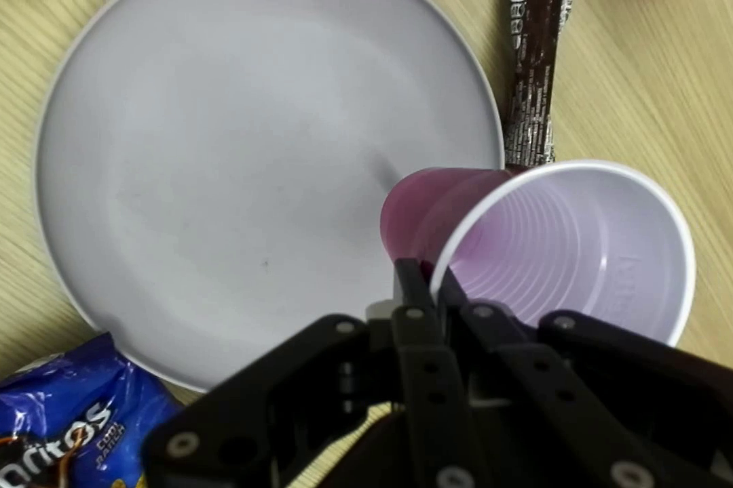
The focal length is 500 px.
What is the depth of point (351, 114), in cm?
28.8
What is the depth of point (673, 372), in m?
0.101
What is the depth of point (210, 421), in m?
0.091
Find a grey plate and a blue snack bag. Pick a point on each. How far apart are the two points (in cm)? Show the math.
Grey plate: at (237, 107), depth ≈ 27.4 cm
Blue snack bag: at (47, 431), depth ≈ 26.1 cm
Offset across the image ≈ 19.9 cm
Depth offset = 27.4 − 26.1 = 1.3 cm
Total distance = √(offset across the image² + depth offset²) = √(19.9² + 1.3²) = 19.9 cm
